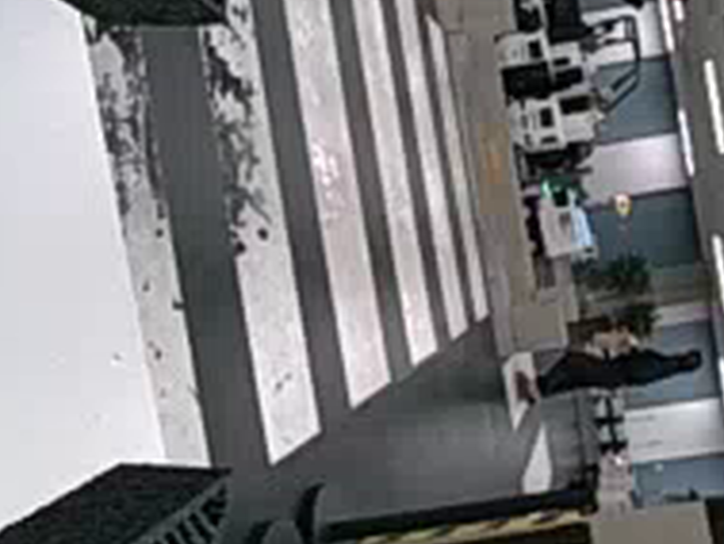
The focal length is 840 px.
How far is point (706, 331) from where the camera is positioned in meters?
13.982

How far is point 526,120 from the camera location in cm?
897.3

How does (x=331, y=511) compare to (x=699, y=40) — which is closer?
(x=331, y=511)

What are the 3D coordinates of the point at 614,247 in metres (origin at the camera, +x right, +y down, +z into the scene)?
(4.553, -0.442, 14.466)

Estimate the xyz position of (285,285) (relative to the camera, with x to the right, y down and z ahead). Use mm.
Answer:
(-231, 42, 2825)

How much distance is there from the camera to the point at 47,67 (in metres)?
0.573

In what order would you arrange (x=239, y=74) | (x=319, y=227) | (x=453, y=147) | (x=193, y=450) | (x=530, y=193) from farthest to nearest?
(x=530, y=193) > (x=453, y=147) > (x=319, y=227) > (x=239, y=74) > (x=193, y=450)

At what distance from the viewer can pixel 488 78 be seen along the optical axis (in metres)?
7.605

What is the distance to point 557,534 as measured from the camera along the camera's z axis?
2.142 metres

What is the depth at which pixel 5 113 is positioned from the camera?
53.0 cm

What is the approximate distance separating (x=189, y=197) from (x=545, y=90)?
742.2cm

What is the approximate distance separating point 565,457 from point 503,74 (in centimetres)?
483.9

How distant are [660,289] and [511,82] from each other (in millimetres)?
6760

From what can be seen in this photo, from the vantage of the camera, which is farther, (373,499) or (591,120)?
(591,120)

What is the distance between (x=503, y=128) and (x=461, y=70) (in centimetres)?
114.0

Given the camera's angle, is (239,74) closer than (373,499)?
Yes

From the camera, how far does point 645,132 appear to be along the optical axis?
13948mm

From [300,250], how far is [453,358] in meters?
2.246

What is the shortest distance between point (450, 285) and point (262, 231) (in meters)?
2.682

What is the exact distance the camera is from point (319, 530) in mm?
2718

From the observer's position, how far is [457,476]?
4.642m

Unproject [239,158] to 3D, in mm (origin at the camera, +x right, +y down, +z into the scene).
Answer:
(-352, -344, 2635)

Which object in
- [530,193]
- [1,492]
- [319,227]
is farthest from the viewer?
[530,193]
